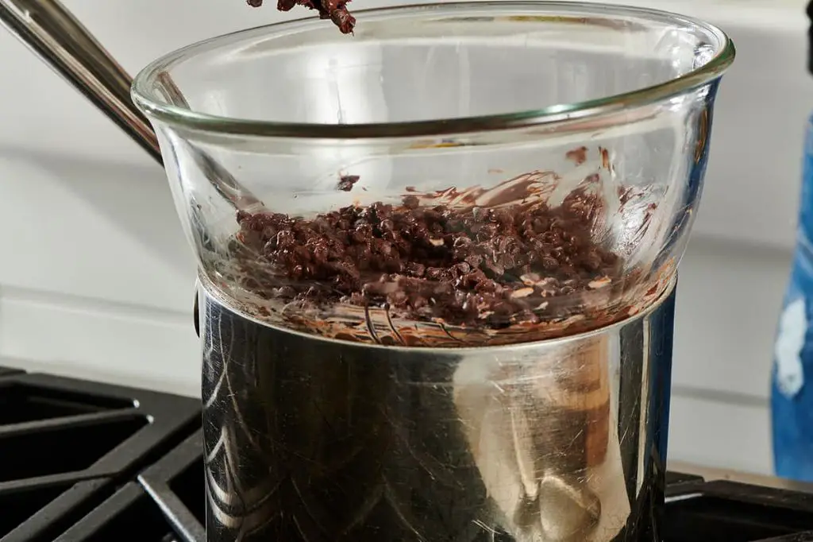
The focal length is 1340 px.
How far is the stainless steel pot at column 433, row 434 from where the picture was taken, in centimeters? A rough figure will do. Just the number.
49

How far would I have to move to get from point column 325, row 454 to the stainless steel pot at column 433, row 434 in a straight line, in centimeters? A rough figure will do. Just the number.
4

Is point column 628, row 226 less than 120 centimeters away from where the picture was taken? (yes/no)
yes

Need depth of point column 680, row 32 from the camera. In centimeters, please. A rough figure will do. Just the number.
57

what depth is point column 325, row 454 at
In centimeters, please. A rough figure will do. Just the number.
50

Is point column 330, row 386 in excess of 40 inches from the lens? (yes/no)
no

